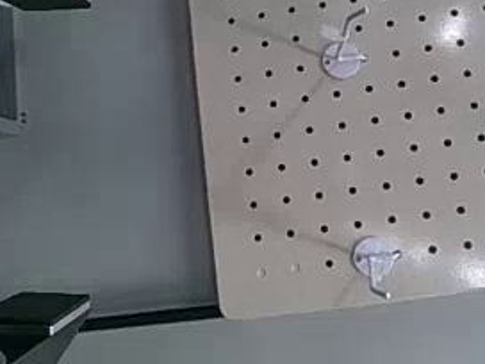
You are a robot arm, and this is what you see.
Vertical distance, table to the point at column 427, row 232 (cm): 2.8
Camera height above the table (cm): 36.7
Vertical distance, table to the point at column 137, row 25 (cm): 0.0
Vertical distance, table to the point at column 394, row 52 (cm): 2.5
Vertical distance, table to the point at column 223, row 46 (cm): 2.8
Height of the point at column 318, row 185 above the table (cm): 2.8
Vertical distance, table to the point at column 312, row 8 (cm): 2.7
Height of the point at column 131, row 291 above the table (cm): 0.0
